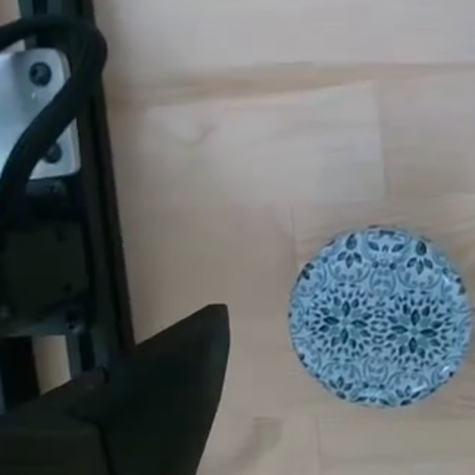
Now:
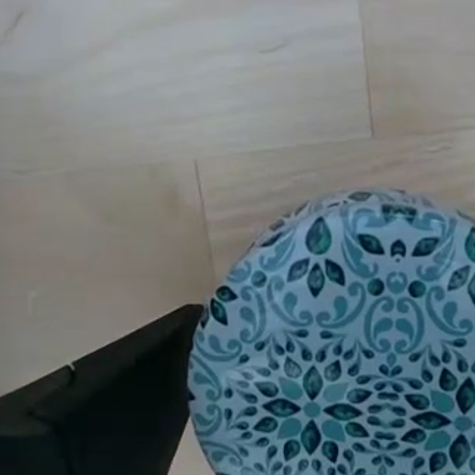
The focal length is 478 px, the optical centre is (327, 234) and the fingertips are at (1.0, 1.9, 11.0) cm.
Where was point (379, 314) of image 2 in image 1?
[376, 277]
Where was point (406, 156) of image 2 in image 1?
[402, 208]
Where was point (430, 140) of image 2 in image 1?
[416, 200]
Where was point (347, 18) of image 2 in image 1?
[373, 136]
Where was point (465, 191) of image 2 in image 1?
[434, 228]
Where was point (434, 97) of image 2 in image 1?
[418, 178]
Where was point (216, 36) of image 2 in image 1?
[305, 144]
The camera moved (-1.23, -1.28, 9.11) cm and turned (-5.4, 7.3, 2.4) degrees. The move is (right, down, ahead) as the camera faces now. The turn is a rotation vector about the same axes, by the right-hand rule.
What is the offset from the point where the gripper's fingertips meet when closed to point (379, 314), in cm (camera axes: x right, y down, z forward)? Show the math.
In image 1: (376, 277)
Lens distortion: small
With the camera's turn undone = (376, 277) rotated by (5.4, -7.3, -2.4) degrees = (316, 231)
Parallax in y = 231 - 314 = -83 px
Pixels from centre = 231 - 234 = -3 px
Depth = (focal length * move down - pixels from centre * move ahead) / parallax = (478 * (-1.28) - (-3) * 9.11) / (-83) = (-611.84 - (-27.33)) / (-83) = -584.51 / (-83) = 7.0 cm
Right of the camera = (x - centre x) * depth / focal length = (379 - 327) * 7.0 / 478 = 0.8 cm
Down from the camera = (y - centre y) * depth / focal length = (314 - 234) * 7.0 / 478 = 1.2 cm
From the fingertips = (right, down, depth) - fingertips = (0.8, 1.2, 7.0) - (1.0, 1.9, 11.0) = (-0.2, -0.7, -4.0) cm
Between the fingers? no
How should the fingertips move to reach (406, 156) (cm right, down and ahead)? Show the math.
In image 1: (402, 208)
Lens distortion: small
With the camera's turn undone = (402, 208) rotated by (5.4, -7.3, -2.4) degrees = (339, 161)
Parallax in x = 339 - 406 = -67 px
Pixels from centre = 339 - 327 = 12 px
Depth = (focal length * move right - pixels from centre * move ahead) / parallax = (478 * (-1.23) - 12 * 9.11) / (-67) = (-587.94 - 109.32) / (-67) = -697.26 / (-67) = 10.4 cm
Right of the camera = (x - centre x) * depth / focal length = (406 - 327) * 10.4 / 478 = 1.7 cm
Down from the camera = (y - centre y) * depth / focal length = (156 - 234) * 10.4 / 478 = -1.7 cm
From the fingertips = (right, down, depth) - fingertips = (1.7, -1.7, 10.4) - (1.0, 1.9, 11.0) = (0.7, -3.6, -0.6) cm
Between the fingers? no
